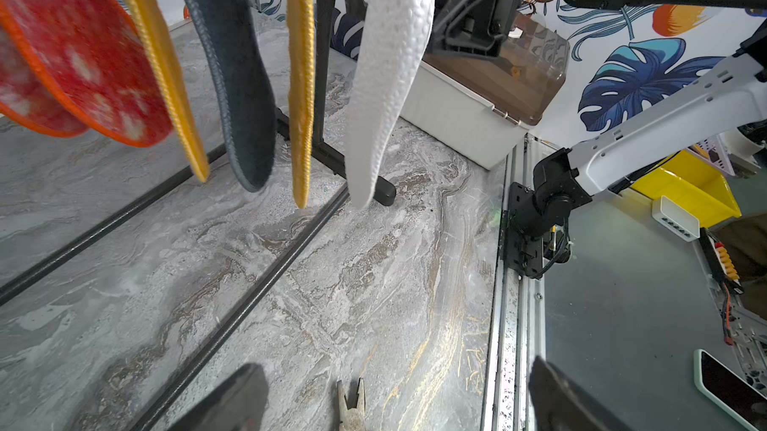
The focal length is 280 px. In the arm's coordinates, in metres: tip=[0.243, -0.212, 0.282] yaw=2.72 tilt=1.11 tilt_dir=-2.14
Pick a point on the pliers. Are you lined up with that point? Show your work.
Pliers: pixel (351, 423)
Where the gripper would land if lowered straight down: (330, 418)
Offset right in the picture: about 0.022 m
Offset up in the picture: about -0.004 m
Picture right, in the arm's axes = (cos(yaw), sin(yaw)) = (cos(2.72), sin(2.72)) = (-0.912, 0.409)
Picture up, in the arm's axes = (-sin(yaw), cos(yaw)) = (-0.409, -0.912)
Move = offset right * picture right + offset up * picture up = 0.022 * (-0.912, 0.409) + (-0.004) * (-0.409, -0.912) = (-0.018, 0.013) m
New position = tip + move = (0.243, -0.212) + (-0.018, 0.013) = (0.225, -0.199) m
Length of the move = sqrt((-0.018)^2 + 0.013^2) = 0.022 m
Lined up (within 0.02 m)? 0.022 >= 0.02, so no
